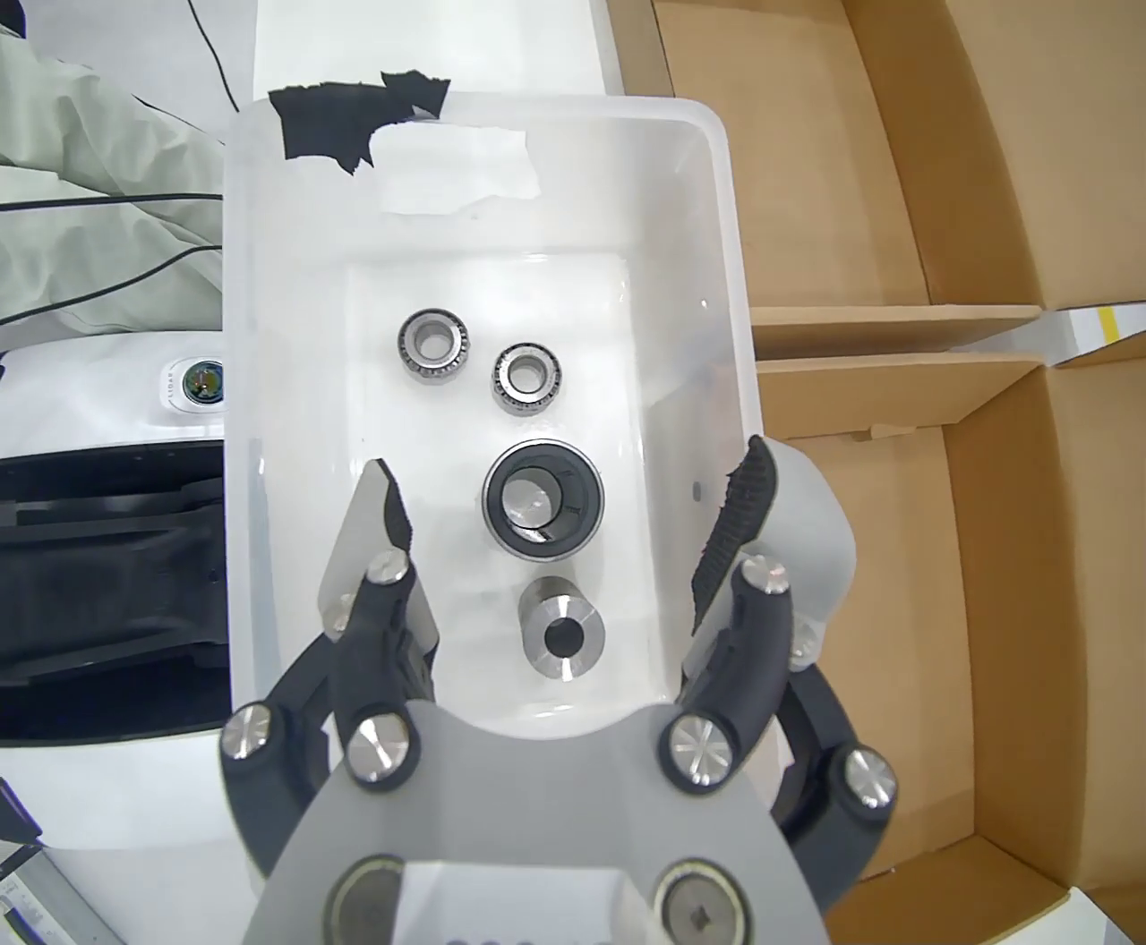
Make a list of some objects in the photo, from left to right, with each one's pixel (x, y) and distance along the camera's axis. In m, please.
1. metal roller bearing: [432, 343]; 0.242 m
2. translucent plastic bin: [503, 272]; 0.254 m
3. metal roller bearing: [527, 377]; 0.249 m
4. metal cylinder: [543, 499]; 0.244 m
5. metal cylinder: [563, 635]; 0.191 m
6. black ring bushing: [578, 518]; 0.185 m

